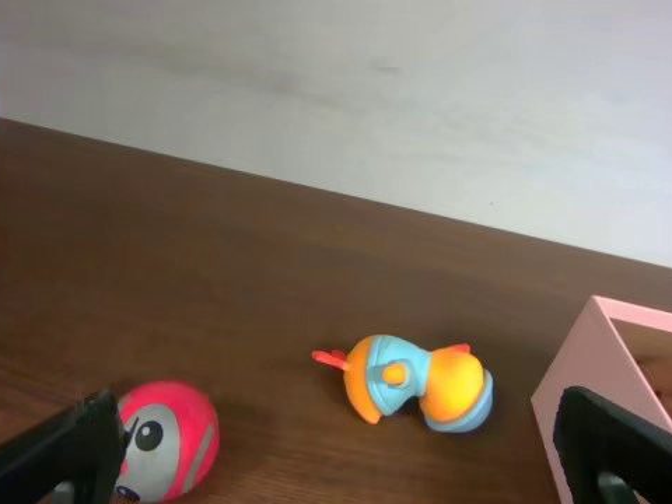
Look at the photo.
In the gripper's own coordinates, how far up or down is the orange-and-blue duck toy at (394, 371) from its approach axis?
It's 11.8 cm down in the gripper's frame.
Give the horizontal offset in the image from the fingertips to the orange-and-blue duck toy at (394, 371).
My estimate is 3.1 cm right.
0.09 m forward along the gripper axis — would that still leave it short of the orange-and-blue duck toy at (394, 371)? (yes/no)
yes
